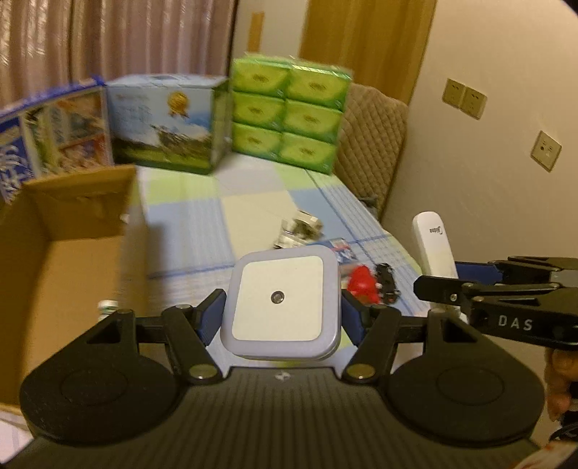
The spot at (423, 105) and the spot at (266, 338): which is further from the camera? Answer in a sentence.
Between the spot at (266, 338) and the spot at (423, 105), the one that lies farther from the camera is the spot at (423, 105).
If I'm looking through this camera, how far away is the spot at (323, 337)? Answer in a sentence.
The distance from the camera to the spot at (323, 337) is 11.2cm.
Tell me if the spot at (384, 103) is nearer to the camera than 60cm.
Nope.
The spot at (155, 112) or the spot at (96, 305), farther from camera? Answer in a sentence.
Given the spot at (155, 112) and the spot at (96, 305), the farther one from the lens is the spot at (155, 112).
The spot at (266, 338) to the spot at (155, 112), how far? Answer in a sentence.
The vector from the spot at (266, 338) to the spot at (155, 112) has a length of 52.7cm.
Find the depth of the spot at (339, 71). Answer in a sentence.
In this image, the depth of the spot at (339, 71) is roughly 50.1cm.
What is the Euclidean distance between the spot at (323, 337) and the spot at (339, 71)? Answer in a sentence.
Between the spot at (323, 337) and the spot at (339, 71), the distance is 55.7cm.
What's the as-the-crow-flies distance from the spot at (96, 305) to the spot at (384, 103)? Answer in a sentence.
The vector from the spot at (96, 305) to the spot at (384, 103) has a length of 92.5cm.
